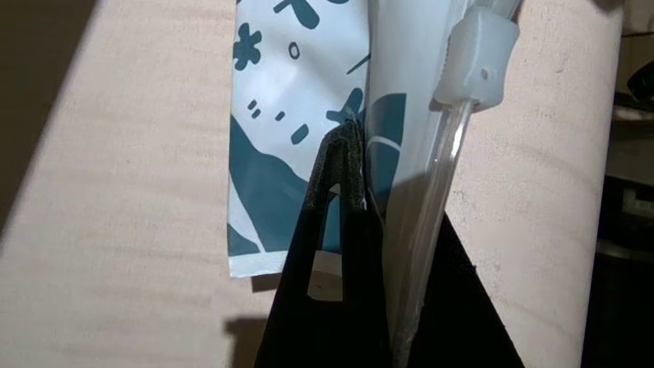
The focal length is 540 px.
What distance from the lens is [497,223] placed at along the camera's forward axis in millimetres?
187

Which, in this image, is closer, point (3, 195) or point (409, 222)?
point (409, 222)

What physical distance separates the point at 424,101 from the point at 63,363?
0.157 metres

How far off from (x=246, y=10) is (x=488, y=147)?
0.327ft

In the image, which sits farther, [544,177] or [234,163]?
[544,177]

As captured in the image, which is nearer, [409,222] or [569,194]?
[409,222]

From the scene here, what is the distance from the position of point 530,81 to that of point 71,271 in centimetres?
17.8

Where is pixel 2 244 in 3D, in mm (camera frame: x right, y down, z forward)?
(-114, 21, 186)

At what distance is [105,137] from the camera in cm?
19.4

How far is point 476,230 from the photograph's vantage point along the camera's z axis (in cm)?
18.7

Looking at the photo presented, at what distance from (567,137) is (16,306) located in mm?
203

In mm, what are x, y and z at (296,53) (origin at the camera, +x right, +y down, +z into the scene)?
(-8, -33, 136)

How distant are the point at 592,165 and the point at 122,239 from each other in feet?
0.566

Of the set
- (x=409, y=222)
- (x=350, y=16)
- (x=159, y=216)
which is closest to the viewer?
(x=409, y=222)

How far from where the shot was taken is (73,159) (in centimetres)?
19.3

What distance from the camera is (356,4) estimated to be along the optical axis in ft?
0.411

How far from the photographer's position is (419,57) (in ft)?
0.272

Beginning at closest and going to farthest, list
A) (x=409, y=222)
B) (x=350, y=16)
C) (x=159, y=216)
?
(x=409, y=222)
(x=350, y=16)
(x=159, y=216)

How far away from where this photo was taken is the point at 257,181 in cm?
14.0

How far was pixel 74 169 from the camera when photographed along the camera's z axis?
0.192m

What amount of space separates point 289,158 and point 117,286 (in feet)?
0.288

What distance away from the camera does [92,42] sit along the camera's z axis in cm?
20.3

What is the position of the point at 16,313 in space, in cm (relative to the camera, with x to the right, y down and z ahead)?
(-10.5, 4.4, 18.1)
